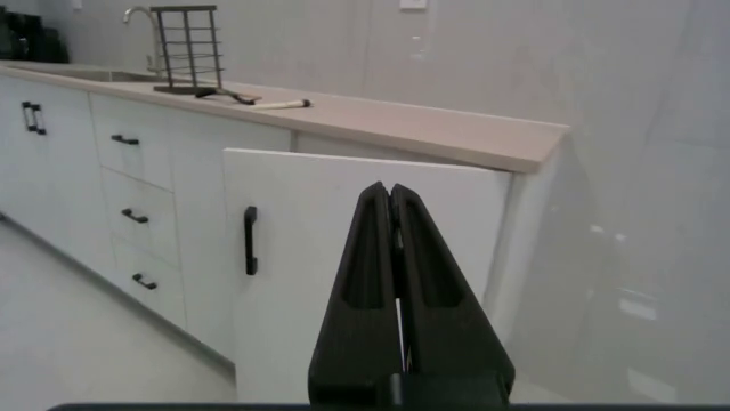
The depth of pixel x=62, y=83 is 113 cm.
Pixel x=664, y=283 appears at a camera distance of 90 cm.
The depth at pixel x=207, y=152 is 81 cm.
The depth of pixel x=469, y=26 exceeds that of pixel x=720, y=47 by 24 cm.
From the lens, pixel x=354, y=59 is about 120 cm away.
Pixel x=469, y=26 and pixel x=337, y=62 are 45 cm apart.
Relative to the camera, pixel x=337, y=62 sits at a depth of 124 cm.
